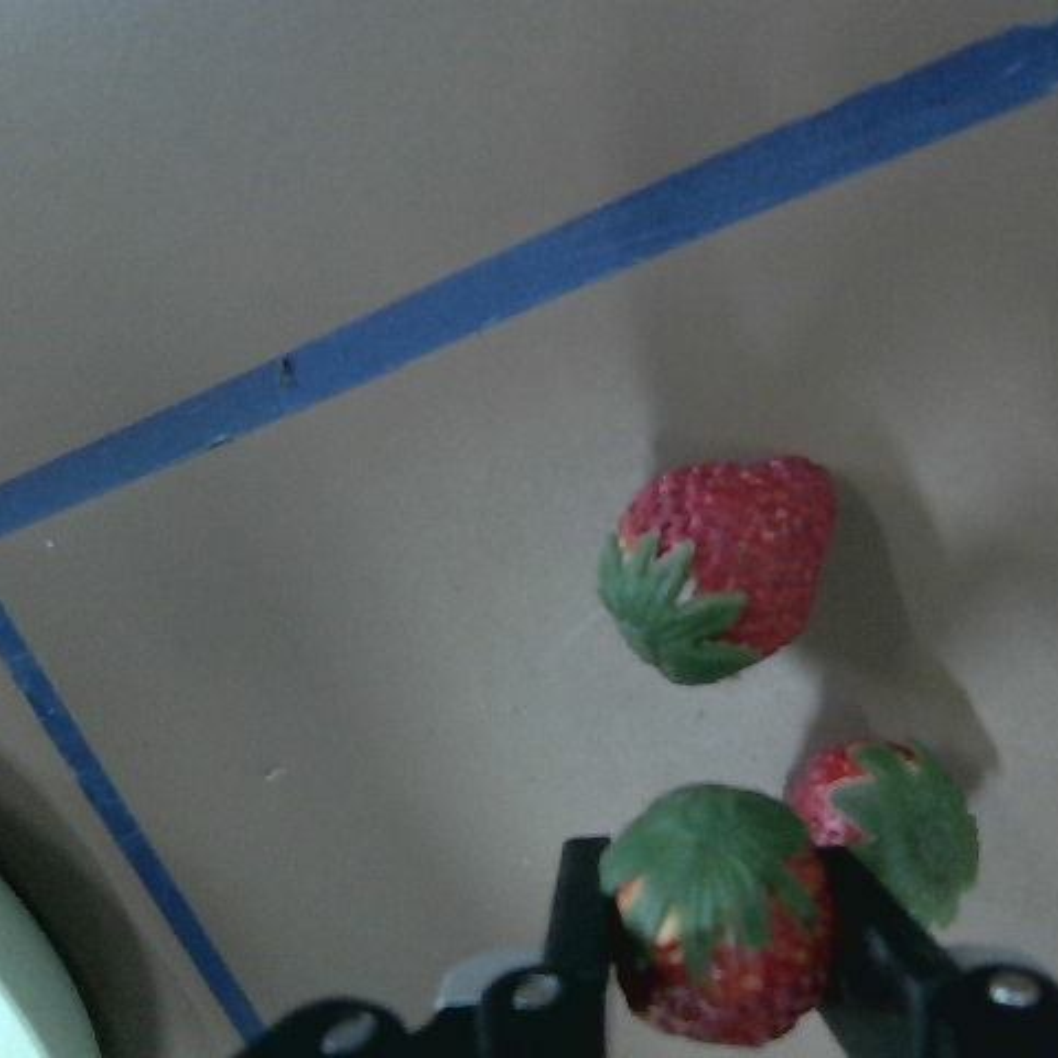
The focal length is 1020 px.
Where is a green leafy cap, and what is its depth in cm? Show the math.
Location: (708, 849)
Opposite edges: (625, 918), (803, 825)
Apparent span = √((803 − 625)² + (918 − 825)²) = 201 px
True span ≈ 2.8 cm
Depth = focal length × true span ÷ apparent span = 1020 × 2.8 ÷ 201 = 14.2 cm
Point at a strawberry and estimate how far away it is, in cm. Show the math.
Location: (713, 556)
Opposite edges: (600, 569), (818, 569)
Apparent span = 818 − 600 = 218 px
True span ≈ 3.4 cm
Depth = focal length × true span ÷ apparent span = 1020 × 3.4 ÷ 218 = 15.9 cm
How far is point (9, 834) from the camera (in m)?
0.253
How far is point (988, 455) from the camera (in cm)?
15.5
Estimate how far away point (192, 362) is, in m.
0.186
